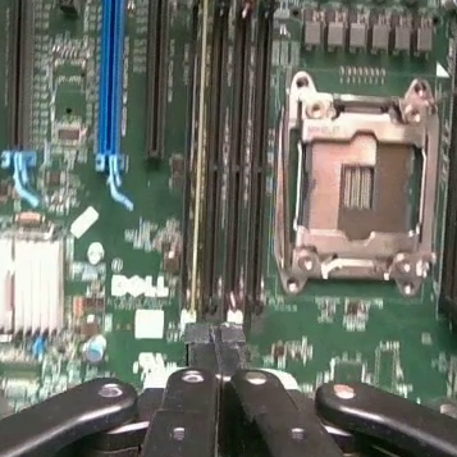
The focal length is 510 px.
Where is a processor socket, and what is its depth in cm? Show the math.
Position in the image: (356, 193)
Opposite edges: (353, 279), (359, 96)
Span in pixels = sqrt((359 - 353)**2 + (279 - 96)**2) = 183 px
Physical span ~ 8.5 cm
Depth = focal length * physical span / span in pixels = 510 * 8.5 / 183 = 23.7 cm
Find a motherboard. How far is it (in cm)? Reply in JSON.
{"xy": [205, 126], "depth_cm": 23.1}
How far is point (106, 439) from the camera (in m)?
0.092
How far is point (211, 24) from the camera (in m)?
0.229
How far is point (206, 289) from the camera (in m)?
0.232
